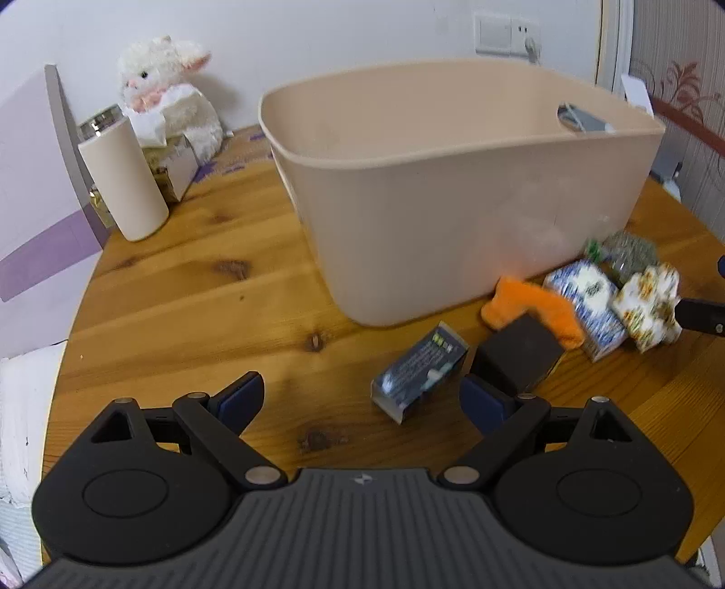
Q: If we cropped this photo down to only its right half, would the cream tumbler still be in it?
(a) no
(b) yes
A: a
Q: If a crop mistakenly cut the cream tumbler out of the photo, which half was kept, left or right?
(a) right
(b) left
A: a
